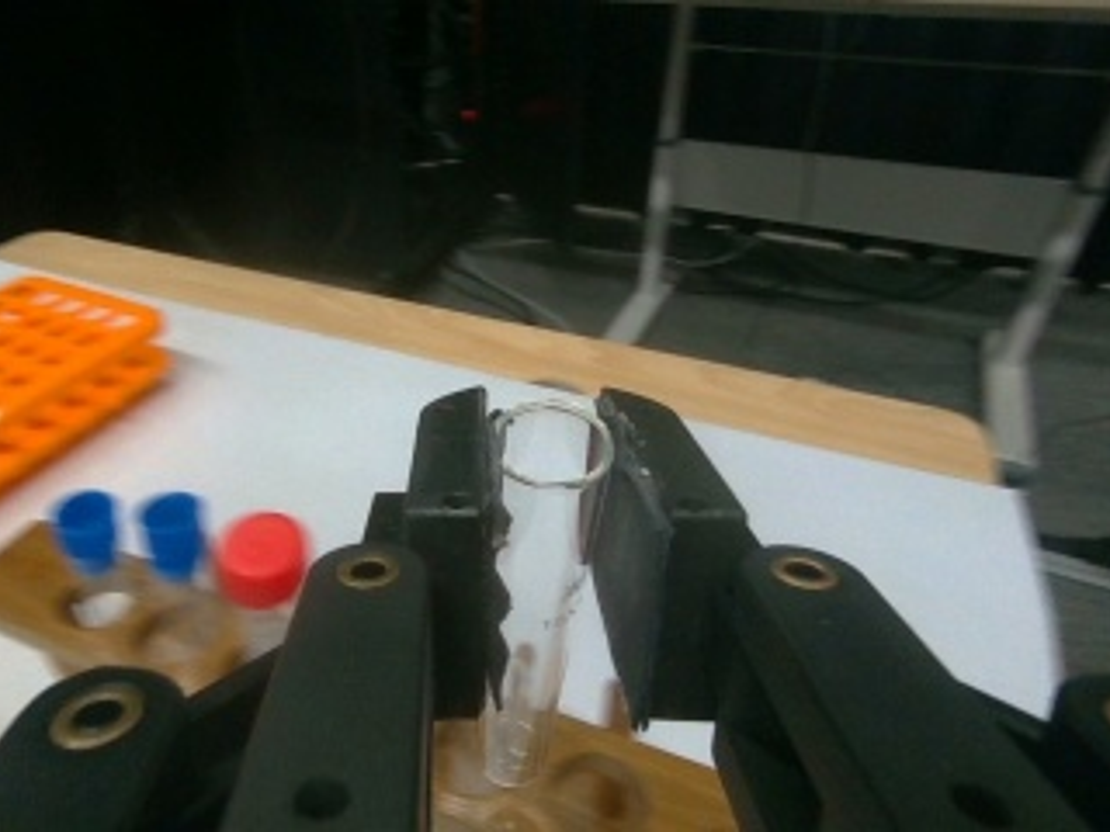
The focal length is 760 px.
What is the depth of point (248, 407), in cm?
44.0
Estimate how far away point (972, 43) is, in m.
1.546
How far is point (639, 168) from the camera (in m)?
2.155
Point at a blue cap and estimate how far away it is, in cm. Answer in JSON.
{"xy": [175, 511], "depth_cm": 19.3}
